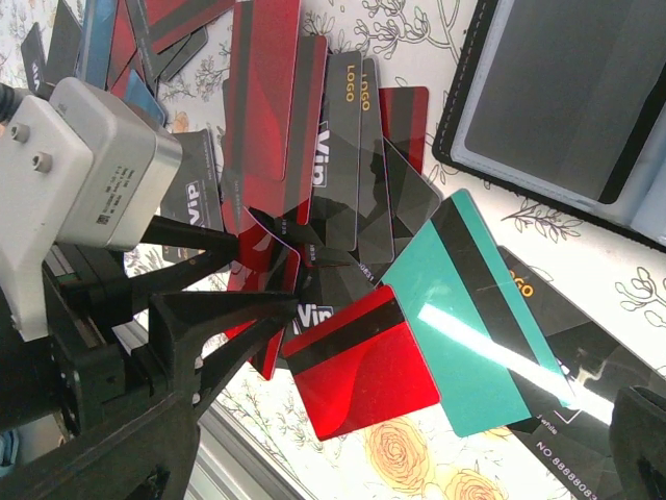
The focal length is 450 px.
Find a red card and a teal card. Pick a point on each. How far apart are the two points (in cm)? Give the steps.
Red card: pixel (361, 365), depth ≈ 20.8 cm
Teal card: pixel (476, 313), depth ≈ 17.0 cm
Difference across the image ≈ 5.5 cm
Depth difference = 20.8 − 17.0 = 3.8 cm
Straight-line distance = √(difference across the image² + depth difference²) = √(5.5² + 3.8²) = 6.7 cm
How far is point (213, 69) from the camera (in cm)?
25.4
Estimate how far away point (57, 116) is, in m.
0.13
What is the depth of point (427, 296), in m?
0.18
